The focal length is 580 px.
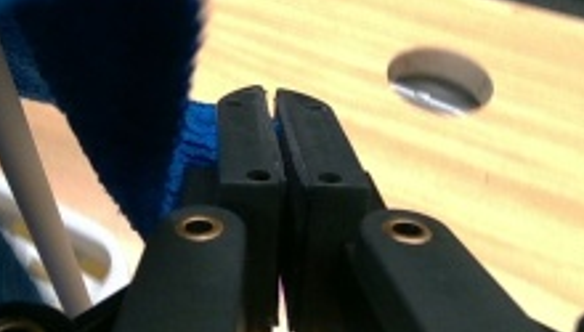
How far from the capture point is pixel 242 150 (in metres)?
0.088

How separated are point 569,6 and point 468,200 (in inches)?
56.82

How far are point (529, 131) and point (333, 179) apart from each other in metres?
0.213

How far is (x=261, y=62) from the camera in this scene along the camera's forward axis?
0.951 feet

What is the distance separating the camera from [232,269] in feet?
0.210

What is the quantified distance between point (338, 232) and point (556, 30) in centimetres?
28.9

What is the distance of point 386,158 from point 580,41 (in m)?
0.142

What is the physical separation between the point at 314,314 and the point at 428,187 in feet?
0.557

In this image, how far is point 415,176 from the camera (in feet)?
0.815

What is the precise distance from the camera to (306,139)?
0.092 metres

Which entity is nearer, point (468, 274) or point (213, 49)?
point (468, 274)

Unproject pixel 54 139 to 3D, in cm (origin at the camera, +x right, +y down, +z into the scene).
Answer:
(-10.8, -1.2, 25.2)

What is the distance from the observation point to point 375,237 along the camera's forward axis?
7.2 cm

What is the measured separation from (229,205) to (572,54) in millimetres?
283

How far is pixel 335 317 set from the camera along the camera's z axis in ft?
0.278

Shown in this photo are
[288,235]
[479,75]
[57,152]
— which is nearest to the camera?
[288,235]

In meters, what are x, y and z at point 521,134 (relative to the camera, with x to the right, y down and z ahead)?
(0.101, -0.015, 0.269)

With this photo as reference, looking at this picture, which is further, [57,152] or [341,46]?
[341,46]

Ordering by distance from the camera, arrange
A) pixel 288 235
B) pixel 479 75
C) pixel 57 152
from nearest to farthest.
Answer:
pixel 288 235 → pixel 57 152 → pixel 479 75

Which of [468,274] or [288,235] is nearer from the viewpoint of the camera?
[468,274]

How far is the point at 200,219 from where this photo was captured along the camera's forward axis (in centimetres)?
7.3

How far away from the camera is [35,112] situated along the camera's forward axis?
0.260 m

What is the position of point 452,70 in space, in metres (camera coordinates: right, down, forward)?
(0.079, -0.048, 0.296)
